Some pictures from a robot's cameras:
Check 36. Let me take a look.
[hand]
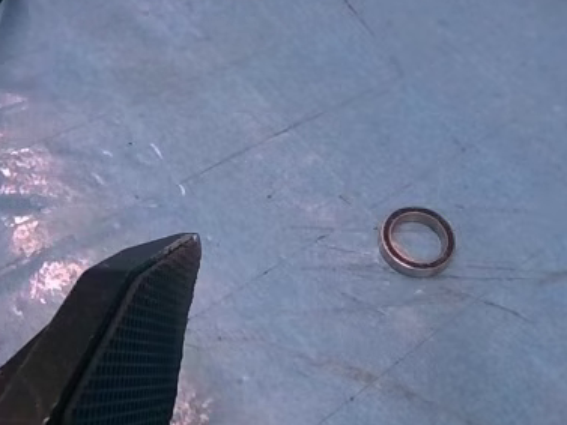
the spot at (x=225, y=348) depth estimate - 14.7 cm
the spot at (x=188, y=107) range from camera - 18.9 cm
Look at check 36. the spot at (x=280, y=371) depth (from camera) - 14.5 cm
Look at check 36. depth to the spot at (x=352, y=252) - 16.4 cm
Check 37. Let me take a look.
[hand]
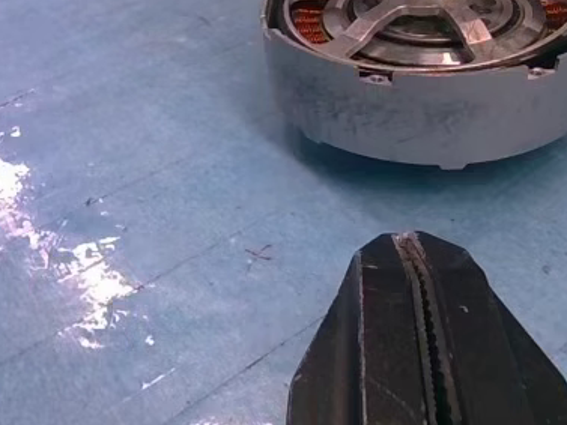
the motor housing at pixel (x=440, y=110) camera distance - 13.1 cm
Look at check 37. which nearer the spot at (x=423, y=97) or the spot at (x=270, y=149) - the spot at (x=423, y=97)
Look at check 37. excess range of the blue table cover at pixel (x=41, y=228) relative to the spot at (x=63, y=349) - 2.8 cm
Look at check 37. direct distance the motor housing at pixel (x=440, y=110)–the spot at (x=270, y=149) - 5.6 cm
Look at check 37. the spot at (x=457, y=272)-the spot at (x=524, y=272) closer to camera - the spot at (x=457, y=272)
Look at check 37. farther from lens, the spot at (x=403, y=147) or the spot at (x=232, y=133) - the spot at (x=232, y=133)
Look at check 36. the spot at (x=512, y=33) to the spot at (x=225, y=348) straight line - 16.8 cm
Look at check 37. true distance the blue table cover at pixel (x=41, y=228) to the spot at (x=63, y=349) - 4.0 cm
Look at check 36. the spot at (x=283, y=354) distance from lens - 14.7 cm
